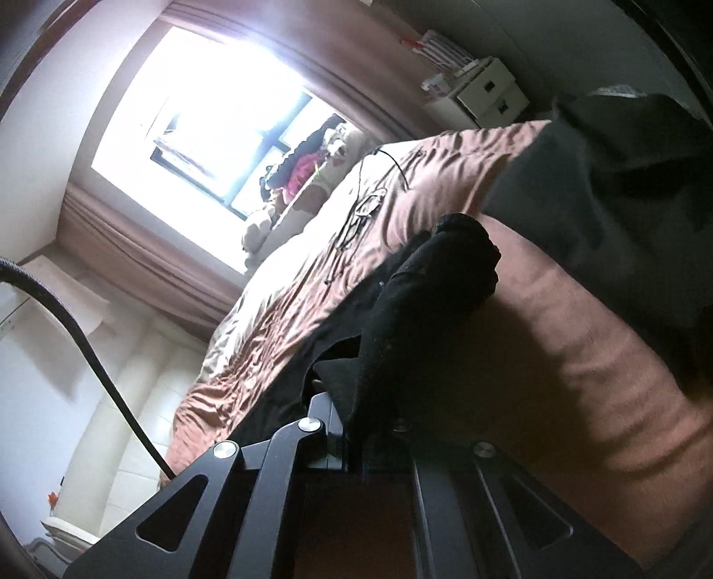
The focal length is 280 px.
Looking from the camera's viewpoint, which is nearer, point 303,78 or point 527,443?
point 527,443

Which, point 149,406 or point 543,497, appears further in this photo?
point 149,406

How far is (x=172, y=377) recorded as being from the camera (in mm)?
1500

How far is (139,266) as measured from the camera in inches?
52.02

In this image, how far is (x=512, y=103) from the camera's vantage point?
106.9 centimetres

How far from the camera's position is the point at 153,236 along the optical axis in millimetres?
1328

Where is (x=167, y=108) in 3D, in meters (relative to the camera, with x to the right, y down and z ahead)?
(-1.421, -1.496, 1.419)

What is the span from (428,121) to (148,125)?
198.2cm

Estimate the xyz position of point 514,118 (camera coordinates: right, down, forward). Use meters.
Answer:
(0.877, -1.012, 1.109)

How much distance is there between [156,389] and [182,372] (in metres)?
0.261

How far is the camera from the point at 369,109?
1345 mm

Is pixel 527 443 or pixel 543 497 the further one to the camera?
pixel 527 443

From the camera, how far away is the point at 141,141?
4.675 ft

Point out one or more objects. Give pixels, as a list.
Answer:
- dark grey garment (601, 199)
- brown bedspread (579, 378)
- black pants (428, 303)
- black cable (89, 347)
- window (200, 111)

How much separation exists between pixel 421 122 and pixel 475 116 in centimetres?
35.2

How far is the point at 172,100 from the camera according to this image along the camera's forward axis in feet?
4.552

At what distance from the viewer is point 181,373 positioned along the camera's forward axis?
1579 mm

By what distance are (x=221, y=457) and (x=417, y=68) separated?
1920mm
